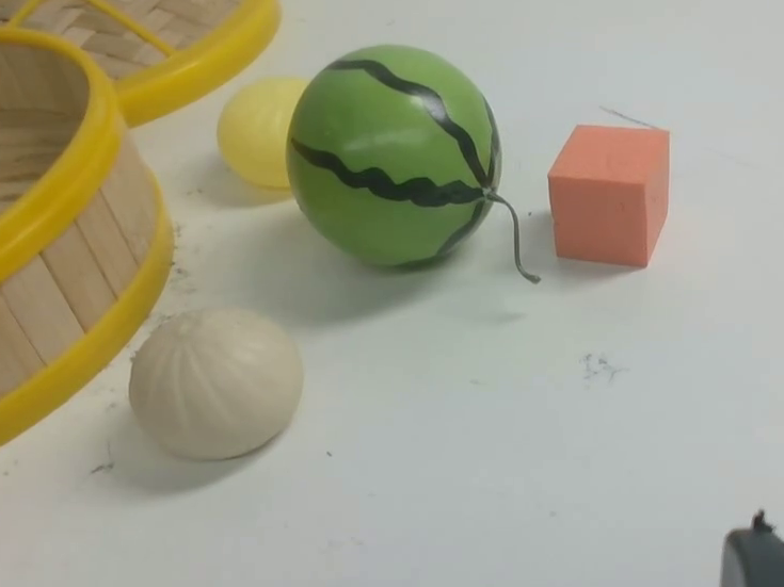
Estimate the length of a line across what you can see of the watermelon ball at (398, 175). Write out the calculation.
Real size ≈ 7.5 cm
Endpoints: (364, 49), (422, 262)
Apparent size = √((422 - 364)² + (262 - 49)²) = 221 px
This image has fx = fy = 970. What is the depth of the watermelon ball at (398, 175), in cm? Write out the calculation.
Distance from the camera = focal length · real size / apparent size = 970 · 7.5 / 221 = 32.9 cm
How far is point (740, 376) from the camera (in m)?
0.306
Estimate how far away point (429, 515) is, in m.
0.286
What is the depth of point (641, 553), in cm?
26.6
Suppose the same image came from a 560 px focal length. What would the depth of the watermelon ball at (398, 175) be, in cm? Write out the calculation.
Distance from the camera = focal length · real size / apparent size = 560 · 7.5 / 221 = 19.0 cm
